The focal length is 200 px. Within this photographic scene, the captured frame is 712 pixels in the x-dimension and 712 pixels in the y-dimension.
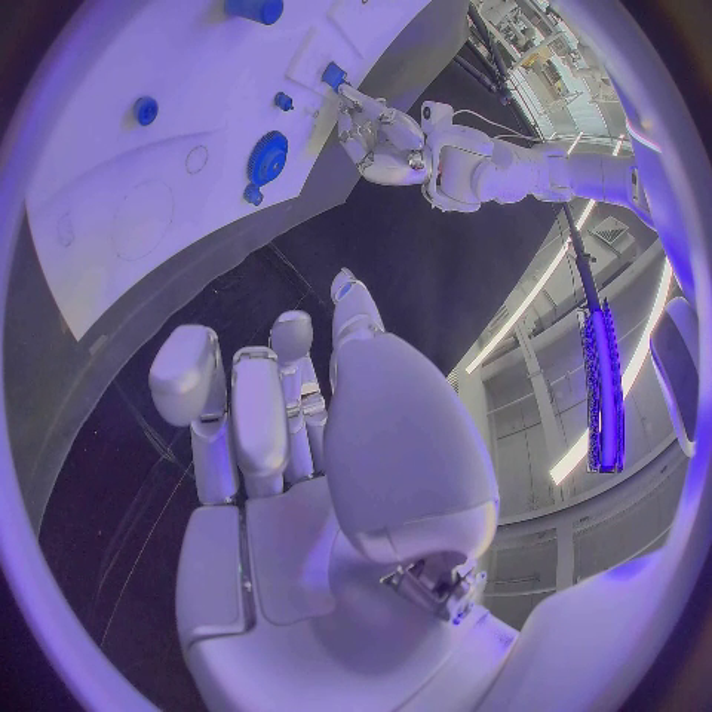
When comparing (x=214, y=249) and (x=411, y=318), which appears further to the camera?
(x=411, y=318)

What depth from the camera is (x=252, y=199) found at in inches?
8.09

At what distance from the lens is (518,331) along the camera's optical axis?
213.5 cm

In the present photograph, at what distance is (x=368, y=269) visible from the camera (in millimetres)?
1056

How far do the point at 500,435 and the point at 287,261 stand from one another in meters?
2.96

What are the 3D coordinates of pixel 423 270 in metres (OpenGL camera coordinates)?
(0.416, 0.386, -1.056)

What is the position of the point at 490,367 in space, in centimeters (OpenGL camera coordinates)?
(223.9, -15.2, -274.3)

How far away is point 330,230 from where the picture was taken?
0.96 meters

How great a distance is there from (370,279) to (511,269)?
0.95 m

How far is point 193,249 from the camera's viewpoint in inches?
7.55

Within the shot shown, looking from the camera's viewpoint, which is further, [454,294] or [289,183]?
[454,294]

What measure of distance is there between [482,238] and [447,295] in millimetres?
366

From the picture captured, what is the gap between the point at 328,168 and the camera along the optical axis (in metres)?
0.37

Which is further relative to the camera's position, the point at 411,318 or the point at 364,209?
the point at 411,318

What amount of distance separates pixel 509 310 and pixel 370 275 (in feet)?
10.20

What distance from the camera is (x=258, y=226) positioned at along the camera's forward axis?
1.007 feet

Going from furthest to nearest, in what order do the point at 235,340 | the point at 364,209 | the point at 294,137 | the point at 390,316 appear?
the point at 390,316 > the point at 364,209 > the point at 235,340 > the point at 294,137

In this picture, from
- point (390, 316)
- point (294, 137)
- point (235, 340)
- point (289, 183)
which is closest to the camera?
point (294, 137)

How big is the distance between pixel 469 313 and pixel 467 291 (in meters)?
0.12

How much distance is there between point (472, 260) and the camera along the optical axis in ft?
3.32

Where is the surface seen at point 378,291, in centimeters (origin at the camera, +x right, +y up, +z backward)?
(16.3, 29.1, -110.9)

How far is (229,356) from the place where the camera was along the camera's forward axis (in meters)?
0.64

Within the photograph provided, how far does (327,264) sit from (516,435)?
9.241ft
